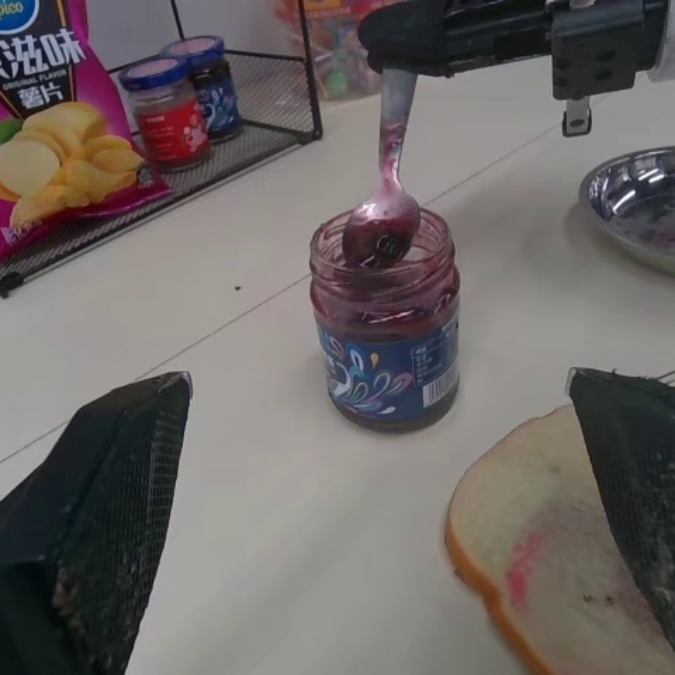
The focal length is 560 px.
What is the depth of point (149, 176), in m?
0.448
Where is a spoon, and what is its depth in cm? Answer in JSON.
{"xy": [381, 228], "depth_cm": 20.5}
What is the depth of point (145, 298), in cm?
35.3
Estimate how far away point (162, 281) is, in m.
0.366
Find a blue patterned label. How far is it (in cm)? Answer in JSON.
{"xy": [387, 380], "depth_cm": 21.7}
